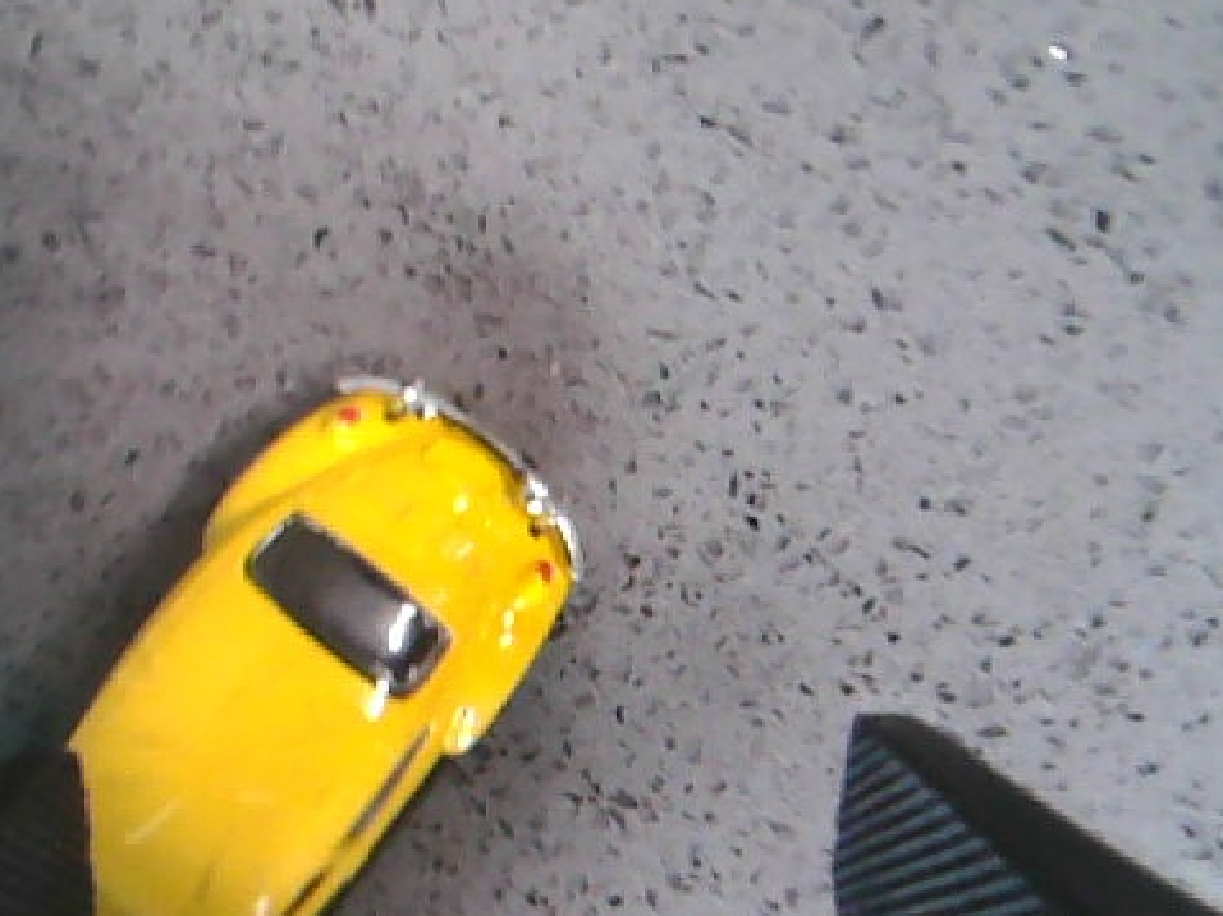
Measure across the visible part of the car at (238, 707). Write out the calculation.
Actual span ≈ 4.0 cm
Opposite edges: (138, 634), (392, 820)
Apparent span = √((392 - 138)² + (820 - 634)²) = 315 px
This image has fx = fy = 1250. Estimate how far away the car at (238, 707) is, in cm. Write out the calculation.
Distance = focal length · actual span / apparent span = 1250 · 4.0 / 315 = 15.9 cm
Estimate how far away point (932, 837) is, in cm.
9.1
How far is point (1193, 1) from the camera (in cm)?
15.3
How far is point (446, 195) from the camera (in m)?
0.17
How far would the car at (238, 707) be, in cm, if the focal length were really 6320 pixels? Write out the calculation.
Distance = focal length · actual span / apparent span = 6320 · 4.0 / 315 = 80.3 cm
